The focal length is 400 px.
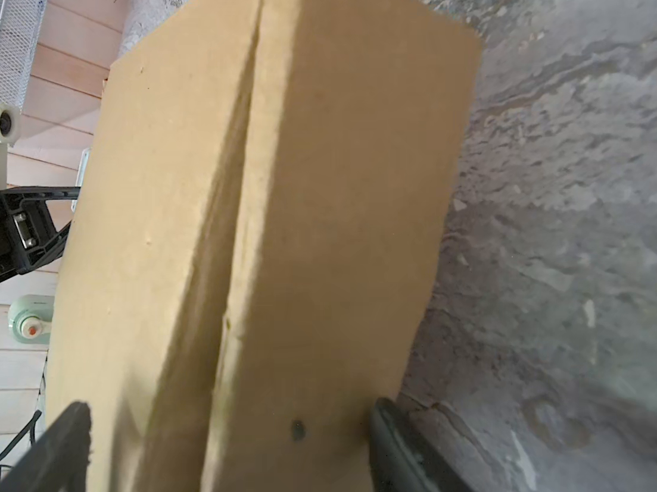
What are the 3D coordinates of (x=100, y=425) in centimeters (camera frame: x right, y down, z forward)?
(-5.8, 4.3, 9.7)

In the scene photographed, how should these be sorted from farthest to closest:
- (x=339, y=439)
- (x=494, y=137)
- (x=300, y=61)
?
1. (x=494, y=137)
2. (x=339, y=439)
3. (x=300, y=61)

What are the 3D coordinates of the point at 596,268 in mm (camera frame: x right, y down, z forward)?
(66, 4, 126)

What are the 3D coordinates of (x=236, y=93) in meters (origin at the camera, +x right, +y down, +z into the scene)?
(-0.018, -0.028, 0.073)

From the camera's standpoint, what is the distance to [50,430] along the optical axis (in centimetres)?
7.5

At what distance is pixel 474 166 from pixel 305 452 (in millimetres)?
103

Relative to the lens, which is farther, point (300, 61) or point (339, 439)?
point (339, 439)

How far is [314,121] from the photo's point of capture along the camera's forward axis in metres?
0.075

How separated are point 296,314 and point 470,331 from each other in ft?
0.267

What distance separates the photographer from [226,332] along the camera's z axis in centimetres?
7.7

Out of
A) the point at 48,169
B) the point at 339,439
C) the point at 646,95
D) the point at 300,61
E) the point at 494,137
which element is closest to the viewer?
the point at 300,61

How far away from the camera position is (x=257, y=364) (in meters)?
0.080

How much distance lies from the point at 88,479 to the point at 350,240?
86 millimetres

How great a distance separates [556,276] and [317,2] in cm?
10.0

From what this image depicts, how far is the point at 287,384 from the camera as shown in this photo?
86 millimetres

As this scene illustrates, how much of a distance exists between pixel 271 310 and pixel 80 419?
49 mm

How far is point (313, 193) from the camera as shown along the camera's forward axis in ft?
0.259

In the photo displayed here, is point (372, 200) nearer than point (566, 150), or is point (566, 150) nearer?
point (372, 200)

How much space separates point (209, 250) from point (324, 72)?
3.9 centimetres

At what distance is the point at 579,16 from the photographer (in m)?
0.133

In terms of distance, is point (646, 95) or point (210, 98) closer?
point (210, 98)

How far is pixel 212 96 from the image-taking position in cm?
8.1

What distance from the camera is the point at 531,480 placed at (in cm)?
13.2
